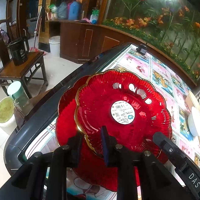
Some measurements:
- the black bucket at pixel <18, 52>/the bottle at pixel <17, 95> farther from lens: the black bucket
- pixel <37, 126> camera depth: 12.4 centimetres
- pixel <116, 76> range from camera: 16.8 centimetres
- the black bucket at pixel <18, 52> → the bottle at pixel <17, 95> length: 58.5 centimetres
- nearest to cam (pixel <46, 137>|pixel <54, 161>): pixel <54, 161>
- pixel <115, 85> z-depth: 16.8 centimetres
